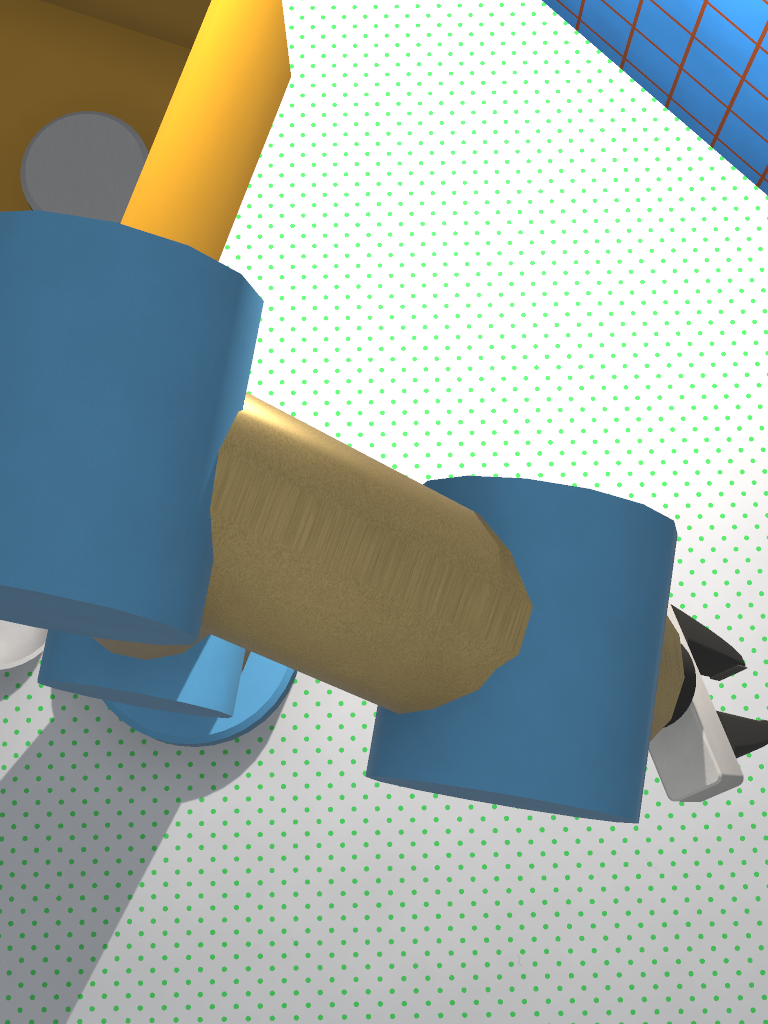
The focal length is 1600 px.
the can at <83, 166> depth value - 104 centimetres.
distance from the surface at <631, 764> to the can at <83, 166> - 63 centimetres.
camera-to-surface at <294, 12> distance - 110 centimetres.
additional distance the surface at <47, 124> beyond the surface at <295, 483> - 54 centimetres.
closer to viewer the surface at <584, 655> vs the surface at <714, 39> - The surface at <584, 655>.
